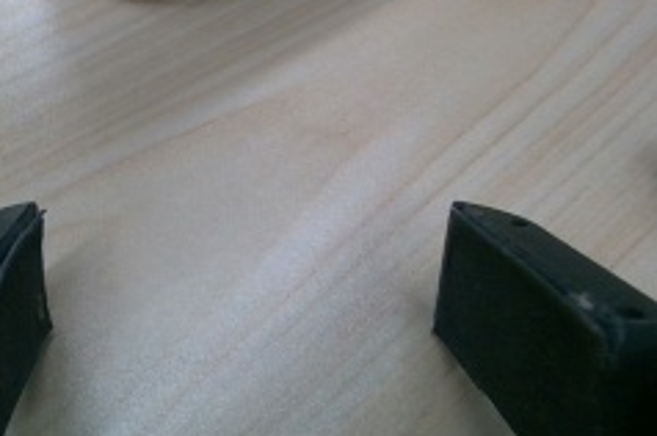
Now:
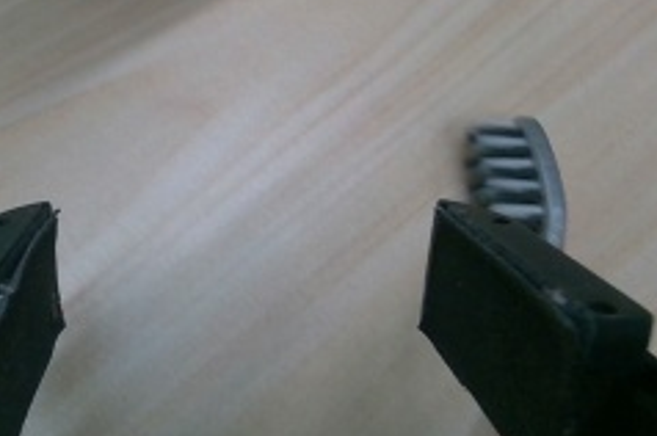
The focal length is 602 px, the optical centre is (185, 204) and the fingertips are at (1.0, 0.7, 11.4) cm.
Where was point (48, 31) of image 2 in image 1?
[165, 59]
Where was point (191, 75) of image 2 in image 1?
[331, 102]
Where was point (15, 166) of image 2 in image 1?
[137, 202]
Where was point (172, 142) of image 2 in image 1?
[318, 173]
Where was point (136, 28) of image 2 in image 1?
[263, 55]
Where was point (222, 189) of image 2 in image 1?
[384, 226]
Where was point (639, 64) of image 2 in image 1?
out of view
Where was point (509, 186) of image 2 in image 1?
out of view
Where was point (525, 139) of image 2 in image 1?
out of view
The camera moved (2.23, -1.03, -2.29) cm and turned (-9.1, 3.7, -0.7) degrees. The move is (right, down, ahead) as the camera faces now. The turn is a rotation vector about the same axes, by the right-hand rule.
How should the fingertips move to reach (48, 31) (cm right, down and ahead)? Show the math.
Same point in image 1: (165, 59)
Lens distortion: small
Corrected for the turn = (165, 59) rotated by (9.1, -3.7, 0.7) degrees = (126, -49)
Disparity in y = -49 - 31 = -80 px
Pixels from centre = -49 - 204 = -253 px
Depth = (focal length · move down - pixels from centre · move ahead) / disparity = (602 · (-1.03) - (-253) · (-2.29)) / (-80) = (-620.06 - 579.37) / (-80) = -1199.43 / (-80) = 15.0 cm
Right of the camera = (x - centre x) · depth / focal length = (48 - 185) · 15.0 / 602 = -3.4 cm
Down from the camera = (y - centre y) · depth / focal length = (31 - 204) · 15.0 / 602 = -4.3 cm
From the fingertips = (right, down, depth) - fingertips = (-3.4, -4.3, 15.0) - (1.0, 0.7, 11.4) = (-4.4, -5.0, 3.6) cm
Between the fingers? no
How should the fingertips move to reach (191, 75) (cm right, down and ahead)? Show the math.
Same point in image 1: (331, 102)
Lens distortion: small
Corrected for the turn = (331, 102) rotated by (9.1, -3.7, 0.7) degrees = (297, 4)
Disparity in x = 297 - 191 = 106 px
Pixels from centre = 297 - 185 = 112 px
Depth = (focal length · move right - pixels from centre · move ahead) / disparity = (602 · 2.23 - 112 · (-2.29)) / 106 = (1342.46 - (-256.48)) / 106 = 1598.94 / 106 = 15.1 cm
Right of the camera = (x - centre x) · depth / focal length = (191 - 185) · 15.1 / 602 = 0.2 cm
Down from the camera = (y - centre y) · depth / focal length = (75 - 204) · 15.1 / 602 = -3.2 cm
From the fingertips = (right, down, depth) - fingertips = (0.2, -3.2, 15.1) - (1.0, 0.7, 11.4) = (-0.8, -3.9, 3.7) cm
Between the fingers? no
